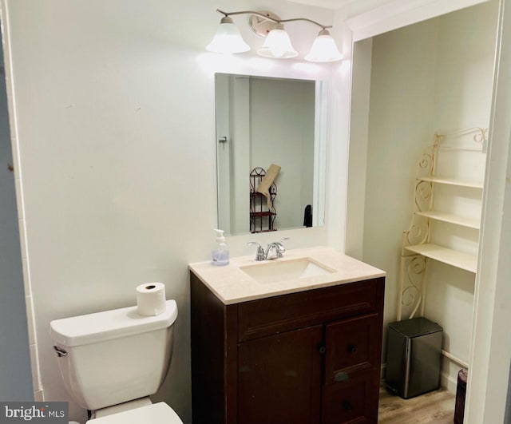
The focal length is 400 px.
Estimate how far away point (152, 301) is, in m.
1.684
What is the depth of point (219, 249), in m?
1.979
